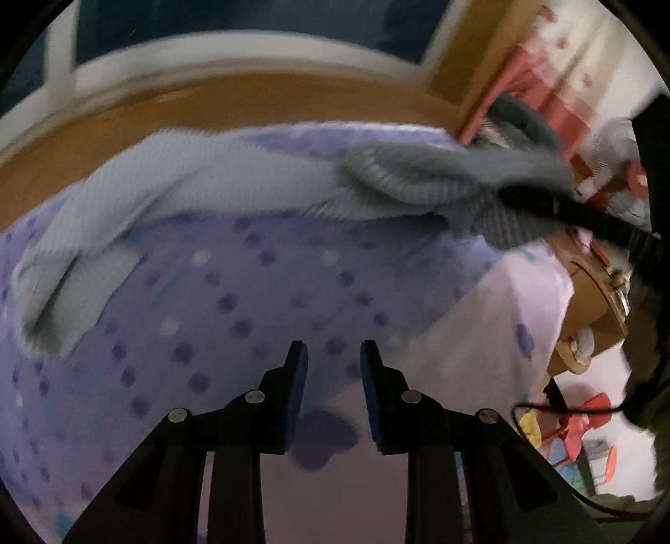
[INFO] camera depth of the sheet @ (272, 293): 17.4 cm
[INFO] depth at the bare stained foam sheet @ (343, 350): not visible
